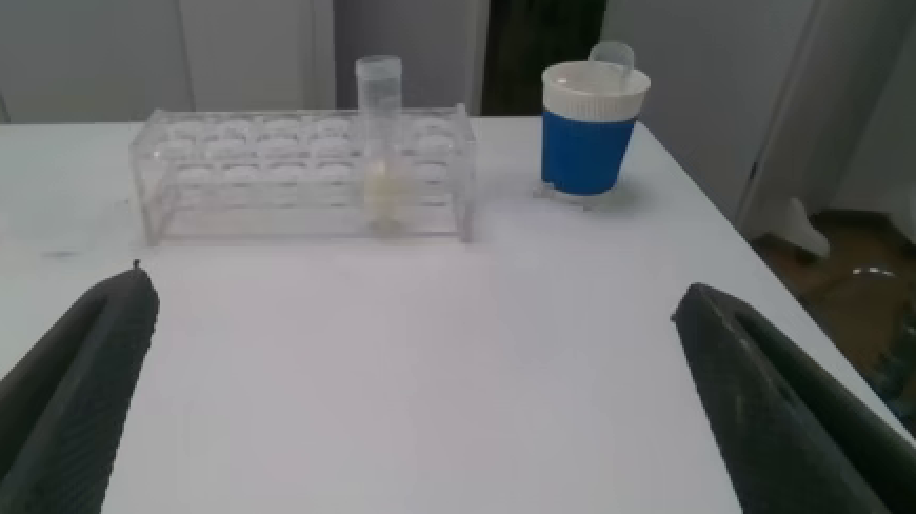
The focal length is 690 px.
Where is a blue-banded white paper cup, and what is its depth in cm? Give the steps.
Location: (596, 89)
Edges: (593, 193), (597, 48)
Apparent size = sqrt((597 - 593)^2 + (193 - 48)^2) = 145 px
Real size ≈ 11.0 cm
Distance = focal length * real size / apparent size = 690 * 11.0 / 145 = 52.3 cm
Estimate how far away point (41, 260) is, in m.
0.490
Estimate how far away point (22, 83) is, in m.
1.398
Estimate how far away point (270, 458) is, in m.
0.340
